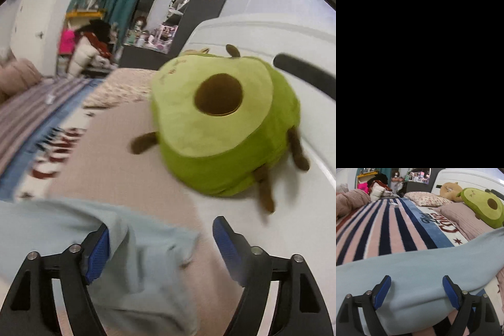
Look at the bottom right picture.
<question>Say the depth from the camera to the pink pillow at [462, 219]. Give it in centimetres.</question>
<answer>Along the camera's viewing axis, the pink pillow at [462, 219] is 32.8 cm out.</answer>
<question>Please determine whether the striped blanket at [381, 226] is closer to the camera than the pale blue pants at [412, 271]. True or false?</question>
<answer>False</answer>
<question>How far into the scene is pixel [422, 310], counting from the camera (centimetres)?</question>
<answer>Pixel [422, 310] lies at roughly 9.9 cm from the camera.</answer>
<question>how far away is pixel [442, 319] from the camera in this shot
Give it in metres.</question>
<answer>In this image, the depth of pixel [442, 319] is roughly 0.088 m.</answer>
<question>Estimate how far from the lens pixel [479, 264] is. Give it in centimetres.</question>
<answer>The distance between the lens and pixel [479, 264] is 16.3 cm.</answer>
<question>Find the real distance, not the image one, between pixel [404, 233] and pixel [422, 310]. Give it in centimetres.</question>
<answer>The estimated distance from pixel [422, 310] to pixel [404, 233] is 22.4 cm.</answer>
